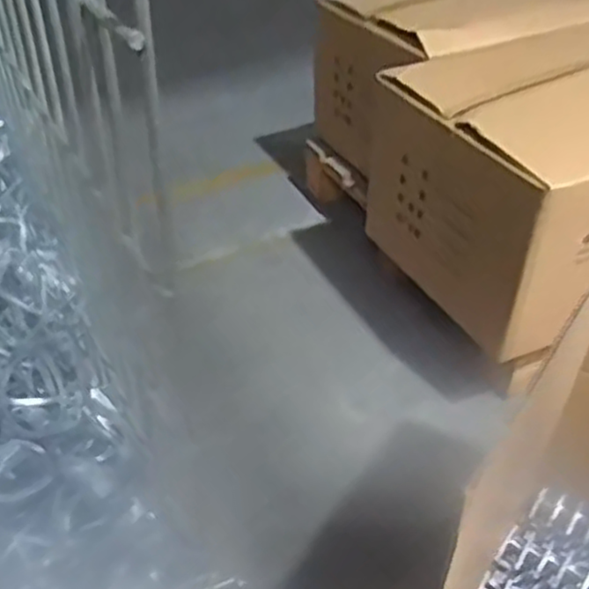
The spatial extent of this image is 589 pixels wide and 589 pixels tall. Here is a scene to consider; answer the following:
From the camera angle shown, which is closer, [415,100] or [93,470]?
[93,470]

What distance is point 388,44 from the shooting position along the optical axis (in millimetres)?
1365

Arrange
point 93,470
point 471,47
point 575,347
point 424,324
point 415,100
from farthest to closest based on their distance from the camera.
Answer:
point 424,324
point 471,47
point 415,100
point 575,347
point 93,470

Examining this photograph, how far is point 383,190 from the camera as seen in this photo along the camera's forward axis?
4.193ft

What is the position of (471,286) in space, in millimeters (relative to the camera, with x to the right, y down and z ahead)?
(268, -2, 1104)

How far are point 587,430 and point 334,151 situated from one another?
933 mm

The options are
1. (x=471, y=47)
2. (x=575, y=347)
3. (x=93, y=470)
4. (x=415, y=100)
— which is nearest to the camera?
(x=93, y=470)

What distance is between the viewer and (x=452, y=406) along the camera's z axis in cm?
124.2

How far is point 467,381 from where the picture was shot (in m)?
1.276

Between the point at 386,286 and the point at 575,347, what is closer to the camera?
the point at 575,347

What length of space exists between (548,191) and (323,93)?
79.3 centimetres

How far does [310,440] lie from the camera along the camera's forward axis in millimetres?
1160

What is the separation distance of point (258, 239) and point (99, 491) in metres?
1.090

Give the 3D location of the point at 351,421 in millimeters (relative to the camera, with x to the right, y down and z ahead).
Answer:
(100, 227, 1197)

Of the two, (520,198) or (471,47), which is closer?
(520,198)

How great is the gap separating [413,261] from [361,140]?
396 millimetres

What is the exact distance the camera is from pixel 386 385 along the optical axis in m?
1.236

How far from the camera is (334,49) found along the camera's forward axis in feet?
4.961

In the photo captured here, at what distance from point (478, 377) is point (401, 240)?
277 mm

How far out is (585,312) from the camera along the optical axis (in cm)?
81.3

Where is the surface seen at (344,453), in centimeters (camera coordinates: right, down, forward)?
(8.7, 27.9, 116.7)

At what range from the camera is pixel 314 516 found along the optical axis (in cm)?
108.3
